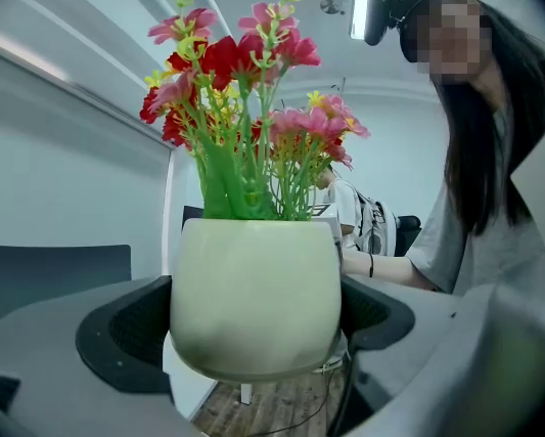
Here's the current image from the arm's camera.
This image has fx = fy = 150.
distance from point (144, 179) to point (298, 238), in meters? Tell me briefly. That's roughly 1.238 metres.
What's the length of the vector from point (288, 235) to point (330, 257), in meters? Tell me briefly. Close to 0.028 metres.
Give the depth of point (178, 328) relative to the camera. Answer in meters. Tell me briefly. Roughly 0.064 metres from the viewpoint.
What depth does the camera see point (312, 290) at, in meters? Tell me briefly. The camera is 0.068 metres from point (312, 290).
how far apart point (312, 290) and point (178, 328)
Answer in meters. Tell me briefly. approx 0.071 metres
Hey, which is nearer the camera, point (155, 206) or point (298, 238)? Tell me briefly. Point (298, 238).
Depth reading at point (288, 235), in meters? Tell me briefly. That's 0.068 metres.
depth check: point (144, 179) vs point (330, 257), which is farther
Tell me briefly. The more distant is point (144, 179).
